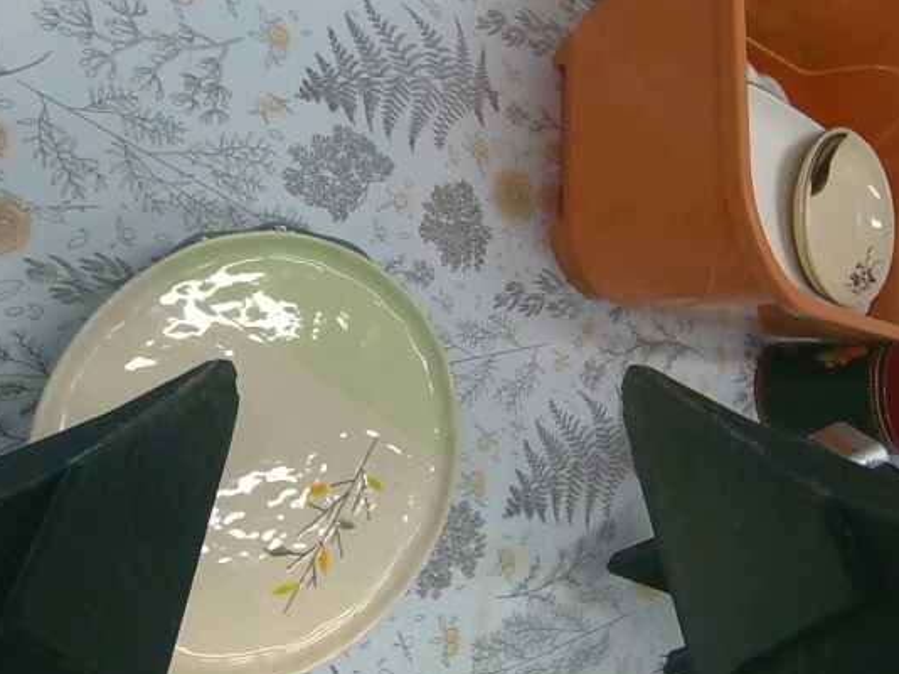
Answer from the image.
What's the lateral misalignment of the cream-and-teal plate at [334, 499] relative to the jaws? Left 49 millimeters
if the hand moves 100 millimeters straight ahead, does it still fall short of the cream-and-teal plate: No
